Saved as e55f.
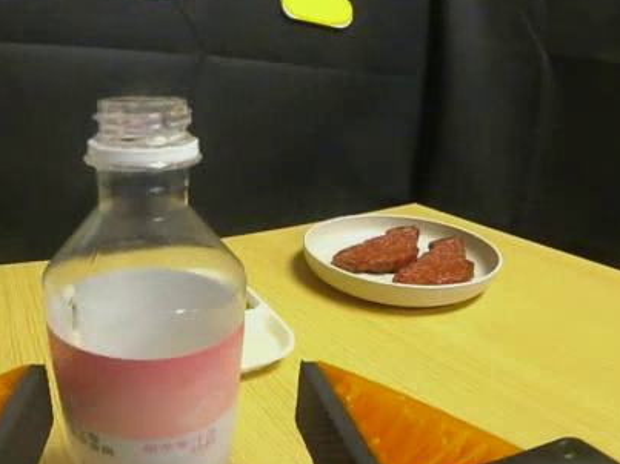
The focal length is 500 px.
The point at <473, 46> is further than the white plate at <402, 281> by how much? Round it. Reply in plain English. Roughly 53 cm farther from the camera.
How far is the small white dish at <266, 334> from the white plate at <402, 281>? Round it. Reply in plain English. Straight line: 15 cm.
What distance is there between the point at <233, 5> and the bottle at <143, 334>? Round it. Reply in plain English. I get 64 cm.
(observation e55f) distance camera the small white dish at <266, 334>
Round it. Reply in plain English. That's 38 cm.
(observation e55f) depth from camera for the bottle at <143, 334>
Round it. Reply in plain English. Estimated at 12 cm.
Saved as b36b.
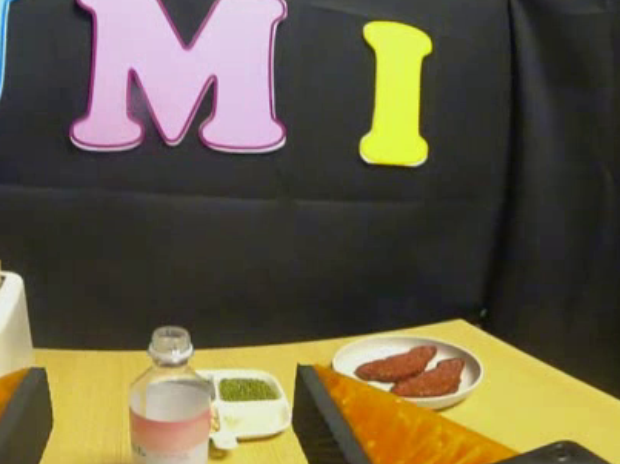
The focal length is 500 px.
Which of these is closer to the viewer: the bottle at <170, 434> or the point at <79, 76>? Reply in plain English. Pretty sure it's the bottle at <170, 434>.
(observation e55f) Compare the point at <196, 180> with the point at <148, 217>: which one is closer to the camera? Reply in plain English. The point at <148, 217>, it seems.
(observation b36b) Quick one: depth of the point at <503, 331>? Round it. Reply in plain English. The camera is 120 cm from the point at <503, 331>.
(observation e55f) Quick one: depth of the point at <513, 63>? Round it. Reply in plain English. It's roughly 97 cm from the lens.
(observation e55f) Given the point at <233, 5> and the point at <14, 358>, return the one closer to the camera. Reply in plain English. the point at <14, 358>
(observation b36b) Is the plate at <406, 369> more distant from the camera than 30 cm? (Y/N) Y
